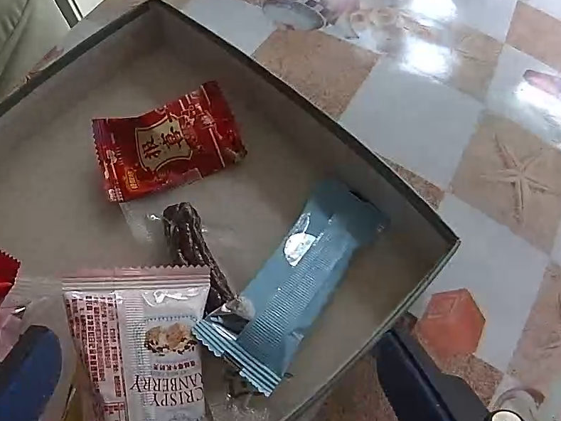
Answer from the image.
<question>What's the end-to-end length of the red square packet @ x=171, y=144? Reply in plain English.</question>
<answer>The overall length of the red square packet @ x=171, y=144 works out to 70 millimeters.</answer>
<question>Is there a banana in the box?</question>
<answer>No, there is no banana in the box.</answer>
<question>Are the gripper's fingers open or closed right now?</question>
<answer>The gripper is open, with its fingers spread wide apart.</answer>
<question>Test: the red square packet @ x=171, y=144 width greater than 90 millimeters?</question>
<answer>no</answer>
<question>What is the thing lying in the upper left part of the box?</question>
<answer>It is a shiny red wrapped packet with gold markings.</answer>
